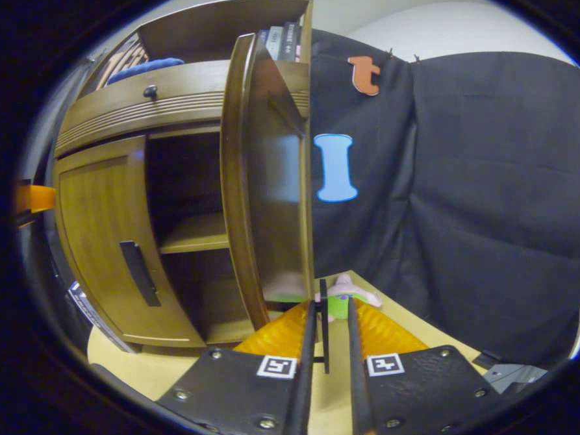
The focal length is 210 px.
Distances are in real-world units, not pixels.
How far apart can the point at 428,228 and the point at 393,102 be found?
0.734 metres

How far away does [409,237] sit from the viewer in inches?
37.80

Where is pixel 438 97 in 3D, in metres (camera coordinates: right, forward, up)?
(0.679, 0.655, 0.680)

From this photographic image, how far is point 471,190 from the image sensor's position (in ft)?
2.000

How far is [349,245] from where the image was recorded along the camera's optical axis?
2.914ft

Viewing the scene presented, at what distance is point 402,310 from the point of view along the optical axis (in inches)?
21.30

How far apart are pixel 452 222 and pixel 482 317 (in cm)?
57.1

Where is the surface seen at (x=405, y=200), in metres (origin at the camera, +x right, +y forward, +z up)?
(0.572, 0.919, 0.095)

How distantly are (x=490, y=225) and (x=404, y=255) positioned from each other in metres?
0.527

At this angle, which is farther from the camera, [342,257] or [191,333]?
[342,257]

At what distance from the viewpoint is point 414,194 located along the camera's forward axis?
895 mm

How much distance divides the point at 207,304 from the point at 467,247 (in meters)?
1.028

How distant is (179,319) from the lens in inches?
13.84

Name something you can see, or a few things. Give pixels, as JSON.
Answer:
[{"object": "dark vertical handle", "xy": [139, 273]}, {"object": "table", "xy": [426, 341]}]

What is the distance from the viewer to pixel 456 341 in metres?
0.322

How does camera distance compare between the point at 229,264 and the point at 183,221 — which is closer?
the point at 183,221

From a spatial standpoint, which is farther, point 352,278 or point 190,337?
point 352,278

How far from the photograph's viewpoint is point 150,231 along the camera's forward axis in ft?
1.003
